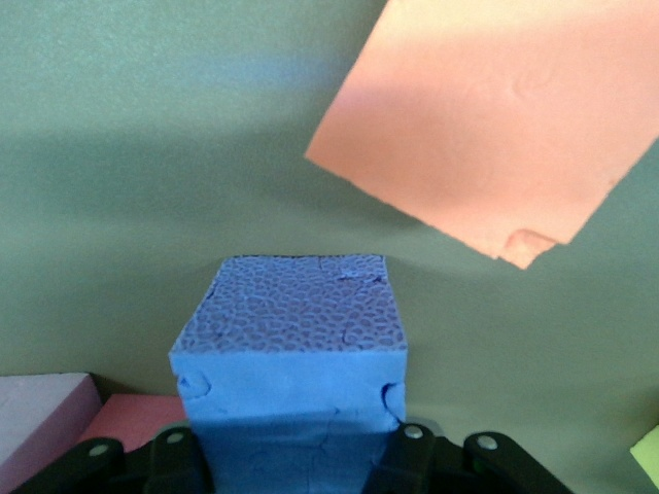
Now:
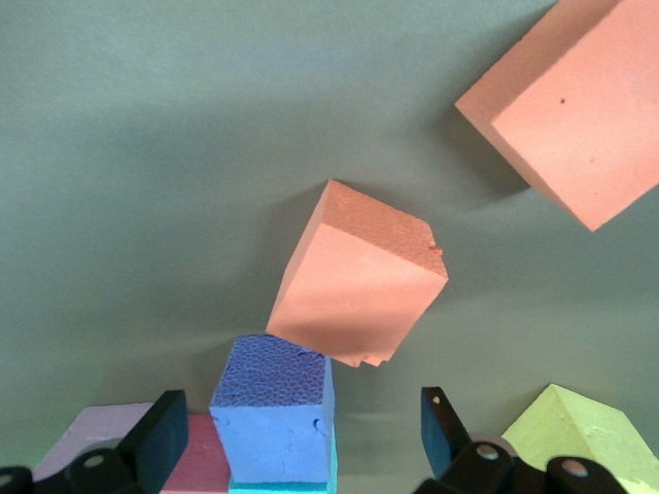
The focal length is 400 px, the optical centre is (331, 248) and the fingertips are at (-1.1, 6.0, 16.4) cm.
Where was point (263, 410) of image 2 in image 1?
[282, 358]
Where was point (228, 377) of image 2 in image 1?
[209, 307]
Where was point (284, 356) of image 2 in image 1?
[313, 281]
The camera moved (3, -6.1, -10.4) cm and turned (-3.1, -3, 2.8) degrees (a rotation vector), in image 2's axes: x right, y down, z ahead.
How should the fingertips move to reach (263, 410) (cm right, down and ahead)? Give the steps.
Match in image 1: (282, 358)
Lens distortion: small
Corrected for the turn = (282, 358) rotated by (3.1, 3, -2.8) degrees = (308, 336)
Shift in y = 336 − 410 = -74 px
Pixels from centre = 336 − 248 = 88 px
Depth = (focal length × move down − pixels from centre × move ahead) / shift = (400 × (-6.1) − 88 × (-10.4)) / (-74) = (-2440 − (-915.2)) / (-74) = -1524.8 / (-74) = 20.6 cm
Right of the camera = (x − centre x) × depth / focal length = (263 − 331) × 20.6 / 400 = -3.5 cm
Down from the camera = (y − centre y) × depth / focal length = (410 − 248) × 20.6 / 400 = 8.3 cm
Offset = (right, down, depth) − fingertips = (-3.5, 8.3, 20.6) − (-1.1, 6.0, 16.4) = (-2.4, 2.3, 4.2) cm
Between the fingers? no
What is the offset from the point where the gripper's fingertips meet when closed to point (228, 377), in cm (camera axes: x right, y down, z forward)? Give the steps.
Match in image 1: (209, 307)
Lens distortion: small
Corrected for the turn = (209, 307) rotated by (3.1, 3, -2.8) degrees = (235, 290)
Shift in y = 290 − 377 = -87 px
Pixels from centre = 290 − 248 = 42 px
Depth = (focal length × move down − pixels from centre × move ahead) / shift = (400 × (-6.1) − 42 × (-10.4)) / (-87) = (-2440 − (-436.8)) / (-87) = -2003.2 / (-87) = 23.0 cm
Right of the camera = (x − centre x) × depth / focal length = (228 − 331) × 23.0 / 400 = -5.9 cm
Down from the camera = (y − centre y) × depth / focal length = (377 − 248) × 23.0 / 400 = 7.4 cm
Offset = (right, down, depth) − fingertips = (-5.9, 7.4, 23.0) − (-1.1, 6.0, 16.4) = (-4.8, 1.4, 6.6) cm
Between the fingers? no
